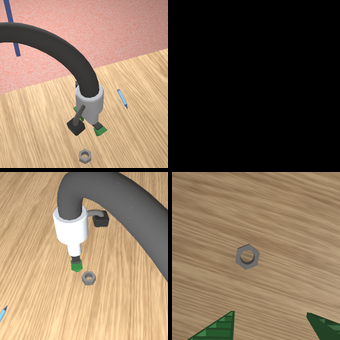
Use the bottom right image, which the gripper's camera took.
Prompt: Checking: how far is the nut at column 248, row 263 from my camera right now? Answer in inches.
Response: 8.3 inches.

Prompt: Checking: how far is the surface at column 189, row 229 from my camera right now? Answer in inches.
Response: 8.0 inches.

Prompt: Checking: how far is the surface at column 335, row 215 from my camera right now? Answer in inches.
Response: 8.9 inches.

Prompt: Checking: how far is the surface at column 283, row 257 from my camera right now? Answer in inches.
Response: 9.1 inches.

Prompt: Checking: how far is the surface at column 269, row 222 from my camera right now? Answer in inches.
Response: 8.5 inches.

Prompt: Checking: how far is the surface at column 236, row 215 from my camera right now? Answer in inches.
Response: 8.2 inches.

